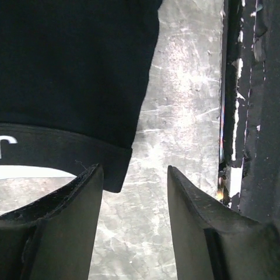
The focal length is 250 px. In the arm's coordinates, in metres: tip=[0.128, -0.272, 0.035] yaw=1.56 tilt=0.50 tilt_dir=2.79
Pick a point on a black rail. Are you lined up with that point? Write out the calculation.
Black rail: at (272, 105)
Where the gripper would land: (131, 158)
Gap right in the picture ≈ 0.103 m
Gap up in the picture ≈ 0.028 m
Picture right, in the arm's axes = (cos(yaw), sin(yaw)) = (cos(1.56), sin(1.56)) = (0.011, 1.000)
Picture up, in the arm's axes = (-sin(yaw), cos(yaw)) = (-1.000, 0.011)
Move = gap right × picture right + gap up × picture up = 0.103 × (0.011, 1.000) + 0.028 × (-1.000, 0.011) = (-0.027, 0.103) m
New position = tip + move = (0.128, -0.272) + (-0.027, 0.103) = (0.101, -0.169) m
Distance to move = √((-0.027)² + 0.103²) = 0.106 m
Lined up (within 0.02 m)? 0.106 ≥ 0.02, so no
